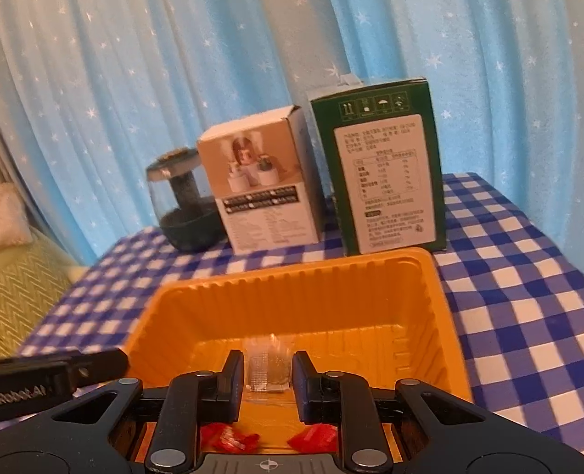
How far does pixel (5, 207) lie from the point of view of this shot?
About 104.4cm.
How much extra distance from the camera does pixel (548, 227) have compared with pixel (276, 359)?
About 48.4cm.
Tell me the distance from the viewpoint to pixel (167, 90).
About 75.2cm.
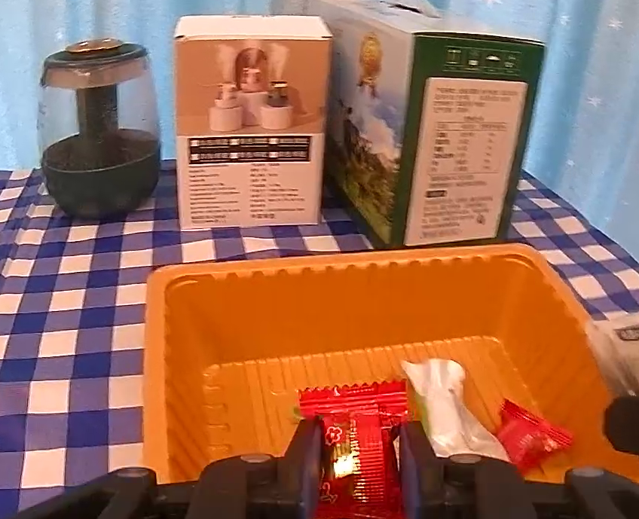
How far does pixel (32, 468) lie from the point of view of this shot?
About 28.8cm.
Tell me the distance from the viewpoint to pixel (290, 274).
About 35.8cm.
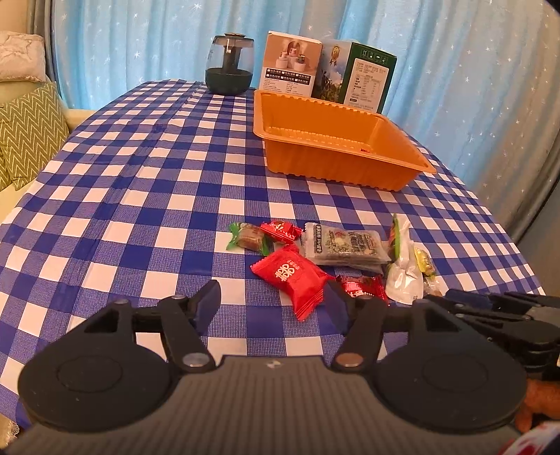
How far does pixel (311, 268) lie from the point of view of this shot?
About 20.4cm.
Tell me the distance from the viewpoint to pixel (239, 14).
About 68.5cm.
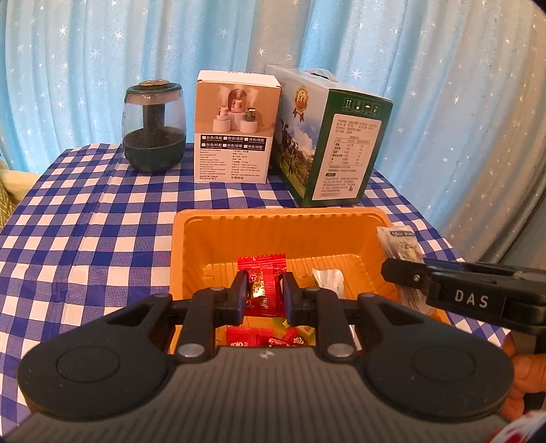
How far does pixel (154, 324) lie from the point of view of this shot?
About 6.9cm.
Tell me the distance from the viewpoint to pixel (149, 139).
About 41.4cm.
